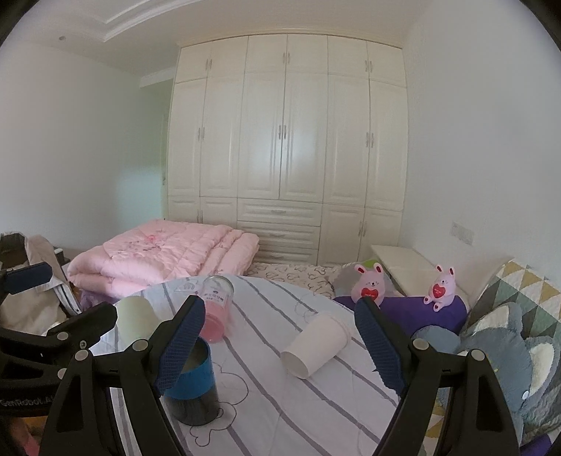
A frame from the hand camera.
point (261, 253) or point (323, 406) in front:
Point (323, 406)
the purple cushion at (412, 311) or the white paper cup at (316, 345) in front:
The white paper cup
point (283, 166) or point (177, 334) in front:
Point (177, 334)
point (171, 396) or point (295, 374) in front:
Point (171, 396)
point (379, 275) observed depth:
0.66m
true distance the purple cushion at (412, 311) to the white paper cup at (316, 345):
0.57m
